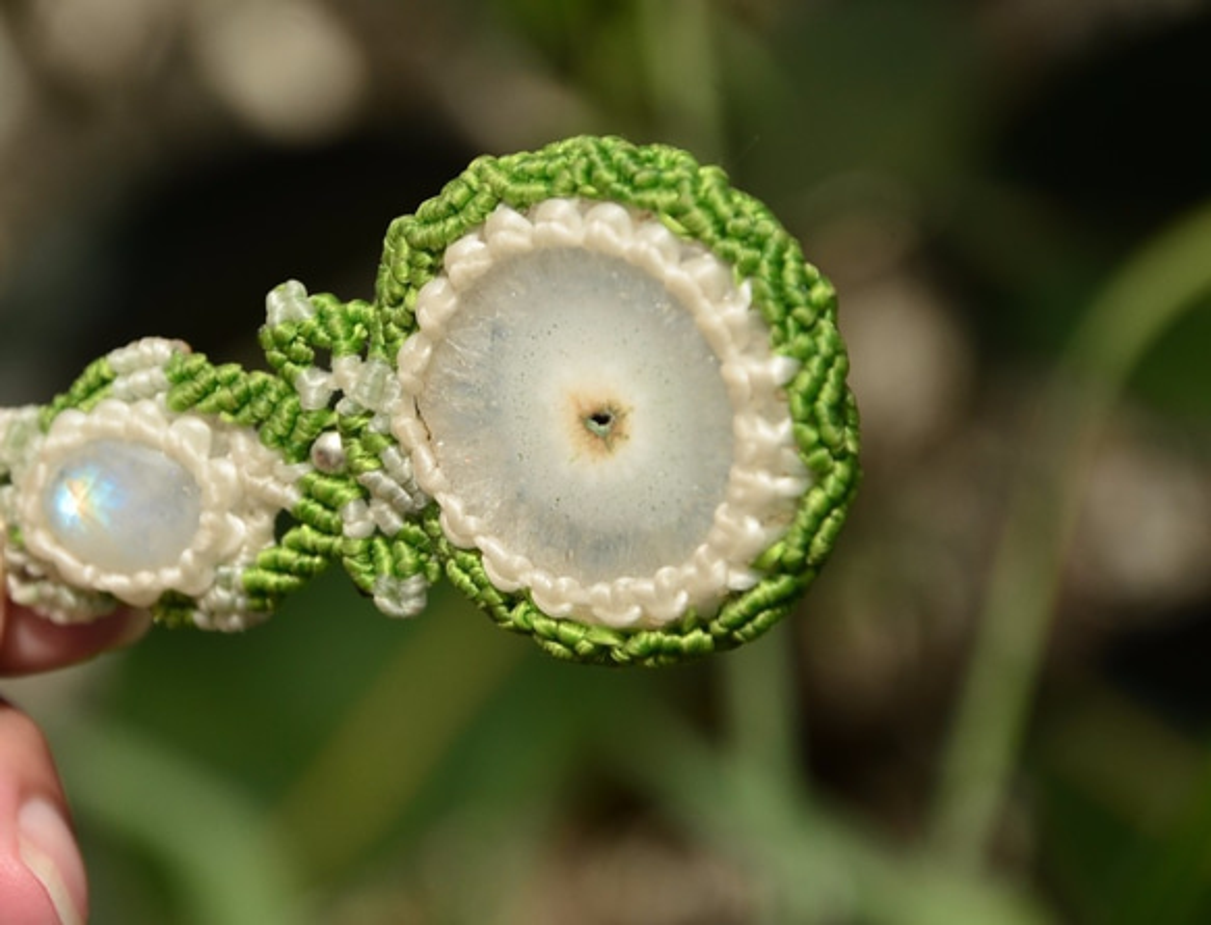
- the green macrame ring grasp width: 3.2 cm
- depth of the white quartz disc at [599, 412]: 13.6 cm
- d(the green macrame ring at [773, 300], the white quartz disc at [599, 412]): 1.3 cm
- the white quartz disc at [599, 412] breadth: 2.3 cm
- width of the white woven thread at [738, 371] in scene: 2.7 cm
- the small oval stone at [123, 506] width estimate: 0.9 cm
